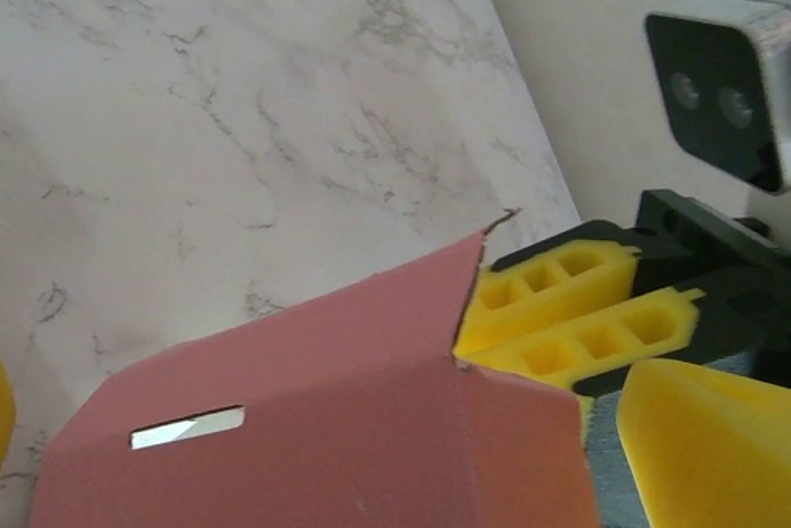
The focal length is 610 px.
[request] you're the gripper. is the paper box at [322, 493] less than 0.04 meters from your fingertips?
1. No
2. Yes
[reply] 2
